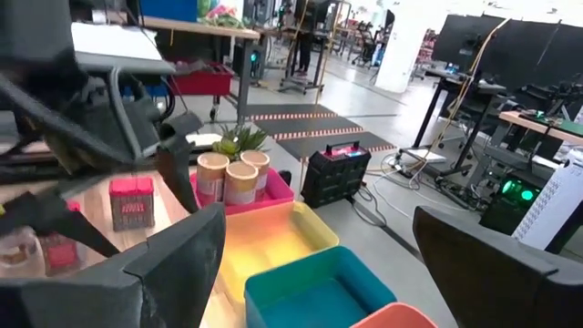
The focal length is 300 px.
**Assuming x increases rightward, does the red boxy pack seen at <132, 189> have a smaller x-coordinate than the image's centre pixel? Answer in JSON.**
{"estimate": "yes"}

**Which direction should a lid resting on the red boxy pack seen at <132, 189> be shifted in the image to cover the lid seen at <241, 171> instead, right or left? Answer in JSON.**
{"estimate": "right"}

